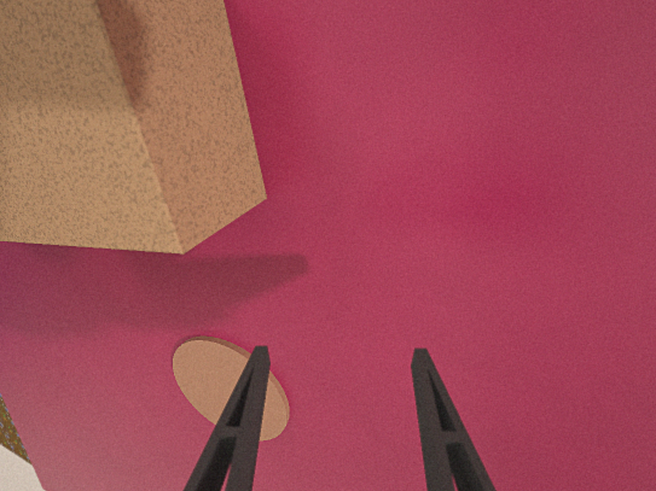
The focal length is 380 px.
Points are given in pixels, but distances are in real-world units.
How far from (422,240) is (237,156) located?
78mm

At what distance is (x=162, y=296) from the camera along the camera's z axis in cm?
22.9

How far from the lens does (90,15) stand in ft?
0.316

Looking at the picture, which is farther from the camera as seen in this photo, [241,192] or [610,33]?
[241,192]

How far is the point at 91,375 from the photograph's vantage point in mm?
316

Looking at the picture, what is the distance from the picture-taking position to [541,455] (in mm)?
173

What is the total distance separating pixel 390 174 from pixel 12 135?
0.128 metres

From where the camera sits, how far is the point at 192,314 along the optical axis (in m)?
0.225

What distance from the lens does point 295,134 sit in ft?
0.491

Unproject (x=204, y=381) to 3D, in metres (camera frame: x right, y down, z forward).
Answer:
(-0.080, 0.089, 0.246)

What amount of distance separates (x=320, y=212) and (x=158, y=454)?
30.5cm

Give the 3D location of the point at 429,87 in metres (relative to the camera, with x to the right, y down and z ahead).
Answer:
(0.032, -0.051, 0.125)

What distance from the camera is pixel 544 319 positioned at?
0.144 metres

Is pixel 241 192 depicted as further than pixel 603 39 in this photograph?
Yes

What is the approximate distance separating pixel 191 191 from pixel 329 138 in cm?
5.4

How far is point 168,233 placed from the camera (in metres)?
0.121
